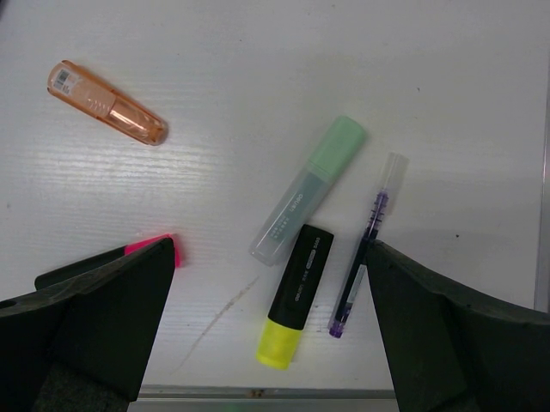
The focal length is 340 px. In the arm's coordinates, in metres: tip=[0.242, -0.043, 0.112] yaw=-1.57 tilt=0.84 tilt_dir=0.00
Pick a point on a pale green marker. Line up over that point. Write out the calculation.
Pale green marker: at (308, 189)
Going straight down, the gripper lands at: (276, 227)
Offset right in the image ≈ 0.023 m
Offset up in the image ≈ 0.027 m
Image right, in the arm's axes = (cos(yaw), sin(yaw)) = (cos(-1.57), sin(-1.57)) = (0.001, -1.000)
Image up, in the arm's axes = (-sin(yaw), cos(yaw)) = (1.000, 0.001)
Move = offset right × image right + offset up × image up = 0.023 × (0.001, -1.000) + 0.027 × (1.000, 0.001) = (0.027, -0.023) m
New position = tip + move = (0.242, -0.043) + (0.027, -0.023) = (0.269, -0.066) m
Length of the move = √(0.027² + (-0.023)²) = 0.035 m
Already lined up (within 0.02 m)? 0.035 ≥ 0.02, so no
